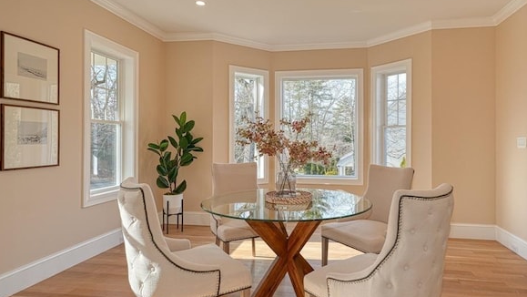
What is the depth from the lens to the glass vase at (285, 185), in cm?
264.5
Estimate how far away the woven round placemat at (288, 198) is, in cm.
251.2
